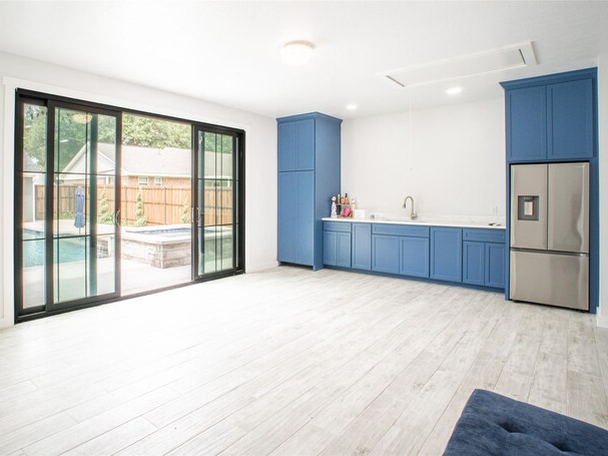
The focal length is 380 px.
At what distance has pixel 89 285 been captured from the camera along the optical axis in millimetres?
4297

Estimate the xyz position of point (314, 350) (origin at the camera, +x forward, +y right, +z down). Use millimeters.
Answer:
(3106, 82, 1009)

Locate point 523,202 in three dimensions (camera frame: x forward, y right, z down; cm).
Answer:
(451, 261, -30)

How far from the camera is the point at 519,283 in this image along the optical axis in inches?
179

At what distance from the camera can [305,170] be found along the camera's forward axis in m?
6.41

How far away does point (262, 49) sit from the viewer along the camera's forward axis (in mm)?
3577

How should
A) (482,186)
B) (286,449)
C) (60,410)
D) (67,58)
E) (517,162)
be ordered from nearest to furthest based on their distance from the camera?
(286,449)
(60,410)
(67,58)
(517,162)
(482,186)

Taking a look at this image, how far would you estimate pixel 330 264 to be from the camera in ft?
21.5

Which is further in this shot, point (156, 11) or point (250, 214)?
point (250, 214)

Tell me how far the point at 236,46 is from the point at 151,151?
24.2 feet

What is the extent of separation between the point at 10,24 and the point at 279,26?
219cm

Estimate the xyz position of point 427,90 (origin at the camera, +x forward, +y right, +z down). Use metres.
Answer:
(4.95, 1.61, -1.80)

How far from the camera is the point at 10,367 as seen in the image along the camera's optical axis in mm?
2760

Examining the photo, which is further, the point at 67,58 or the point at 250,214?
the point at 250,214

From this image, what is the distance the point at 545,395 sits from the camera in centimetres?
242

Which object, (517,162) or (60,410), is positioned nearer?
(60,410)

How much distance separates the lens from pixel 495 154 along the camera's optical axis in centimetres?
539

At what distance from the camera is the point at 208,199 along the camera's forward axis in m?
5.68

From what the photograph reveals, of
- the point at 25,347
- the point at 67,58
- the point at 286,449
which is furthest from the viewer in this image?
the point at 67,58

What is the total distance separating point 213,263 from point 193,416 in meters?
3.76

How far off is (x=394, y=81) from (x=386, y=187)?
7.13 feet

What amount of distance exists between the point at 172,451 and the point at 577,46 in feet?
14.9

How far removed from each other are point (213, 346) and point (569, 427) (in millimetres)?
2518
